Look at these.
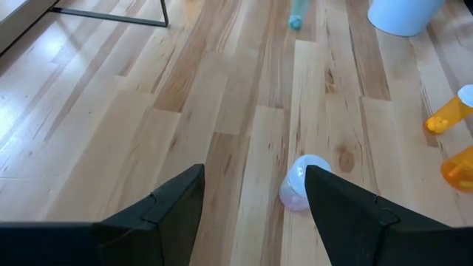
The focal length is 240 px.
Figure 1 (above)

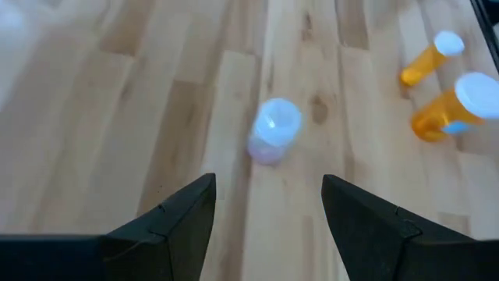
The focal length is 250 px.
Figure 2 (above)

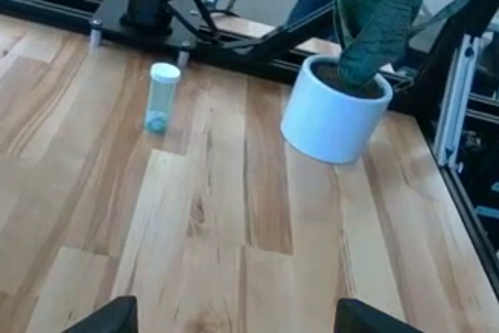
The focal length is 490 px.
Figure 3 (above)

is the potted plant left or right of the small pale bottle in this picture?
right
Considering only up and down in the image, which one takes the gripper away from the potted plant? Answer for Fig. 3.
down
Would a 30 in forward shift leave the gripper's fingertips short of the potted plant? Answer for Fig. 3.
no
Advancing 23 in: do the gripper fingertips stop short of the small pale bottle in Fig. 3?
no
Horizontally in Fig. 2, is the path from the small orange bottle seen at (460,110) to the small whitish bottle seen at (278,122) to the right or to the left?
left
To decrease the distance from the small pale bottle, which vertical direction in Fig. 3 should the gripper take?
up
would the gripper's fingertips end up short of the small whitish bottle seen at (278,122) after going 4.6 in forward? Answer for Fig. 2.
no
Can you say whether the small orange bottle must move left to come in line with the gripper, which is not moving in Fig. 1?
yes
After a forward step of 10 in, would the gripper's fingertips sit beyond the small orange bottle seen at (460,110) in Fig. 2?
yes
